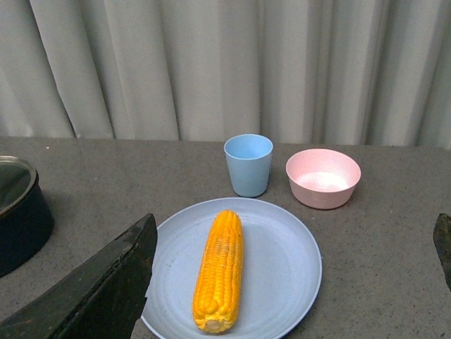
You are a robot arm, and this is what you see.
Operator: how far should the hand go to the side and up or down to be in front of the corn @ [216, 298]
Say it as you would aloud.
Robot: Left: five centimetres, then down: twenty-three centimetres
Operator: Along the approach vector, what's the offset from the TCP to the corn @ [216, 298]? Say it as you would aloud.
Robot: Fourteen centimetres
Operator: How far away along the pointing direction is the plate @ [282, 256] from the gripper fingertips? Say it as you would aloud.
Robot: Twenty-three centimetres
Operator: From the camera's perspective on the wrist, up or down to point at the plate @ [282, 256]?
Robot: Down
